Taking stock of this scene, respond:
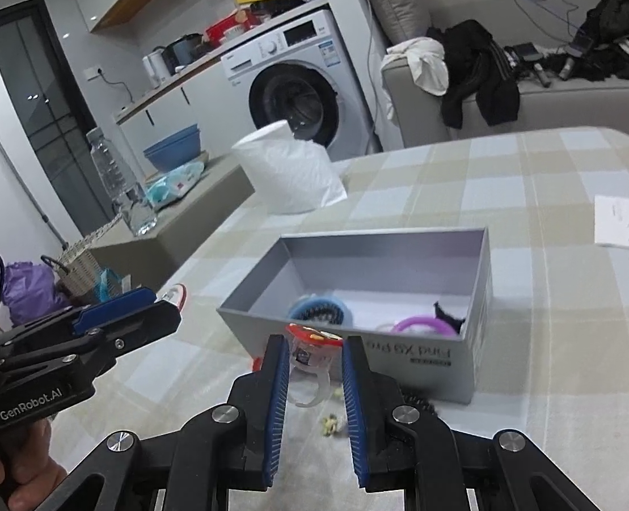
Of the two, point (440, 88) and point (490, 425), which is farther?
point (440, 88)

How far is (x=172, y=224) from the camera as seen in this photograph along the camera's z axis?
1.873 ft

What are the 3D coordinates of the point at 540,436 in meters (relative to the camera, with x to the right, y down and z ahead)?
(0.126, 0.101, 0.145)

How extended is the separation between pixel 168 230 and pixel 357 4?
120.4cm

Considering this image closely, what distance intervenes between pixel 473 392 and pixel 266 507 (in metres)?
0.146

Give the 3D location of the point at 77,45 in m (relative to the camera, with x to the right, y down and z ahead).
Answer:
(-1.687, -1.497, 1.722)

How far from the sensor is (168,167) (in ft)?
2.644

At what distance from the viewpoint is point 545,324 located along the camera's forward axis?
0.202 m

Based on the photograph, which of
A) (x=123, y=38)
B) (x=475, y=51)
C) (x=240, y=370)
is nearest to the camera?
(x=240, y=370)

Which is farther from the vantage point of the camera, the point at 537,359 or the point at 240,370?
the point at 240,370

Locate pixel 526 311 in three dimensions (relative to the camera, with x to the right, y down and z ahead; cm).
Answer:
(15.5, 4.1, 21.9)

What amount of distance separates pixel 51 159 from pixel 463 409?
2.465 metres

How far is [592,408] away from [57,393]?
0.879 feet

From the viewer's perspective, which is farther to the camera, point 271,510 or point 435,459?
point 271,510

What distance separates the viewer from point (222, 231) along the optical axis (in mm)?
562

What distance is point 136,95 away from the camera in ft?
7.254

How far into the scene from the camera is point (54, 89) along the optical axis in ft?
5.443

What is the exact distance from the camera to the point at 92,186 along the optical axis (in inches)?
78.85

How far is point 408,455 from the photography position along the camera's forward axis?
67 millimetres

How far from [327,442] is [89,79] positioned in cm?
268.4

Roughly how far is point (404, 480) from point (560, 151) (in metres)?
0.481

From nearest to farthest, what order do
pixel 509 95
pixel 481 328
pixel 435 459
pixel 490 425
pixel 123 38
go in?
1. pixel 435 459
2. pixel 490 425
3. pixel 481 328
4. pixel 509 95
5. pixel 123 38

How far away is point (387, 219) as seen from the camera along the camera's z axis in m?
0.397
